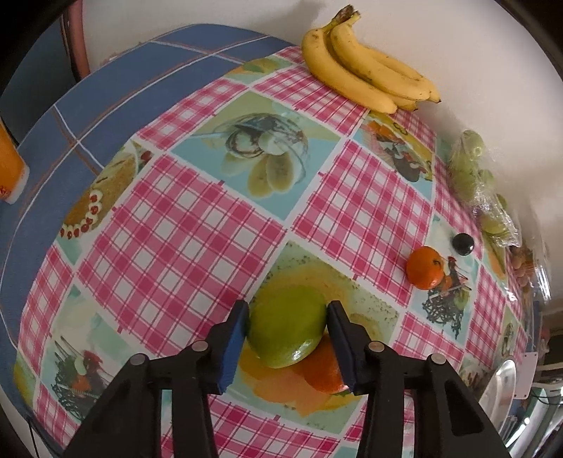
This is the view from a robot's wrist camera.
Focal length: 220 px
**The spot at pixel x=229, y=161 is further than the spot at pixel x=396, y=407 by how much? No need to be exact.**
Estimated 5 inches.

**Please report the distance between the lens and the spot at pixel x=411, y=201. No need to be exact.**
Somewhere near 8 inches.

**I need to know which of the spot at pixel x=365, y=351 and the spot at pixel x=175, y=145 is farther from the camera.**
The spot at pixel x=175, y=145 is the more distant one.

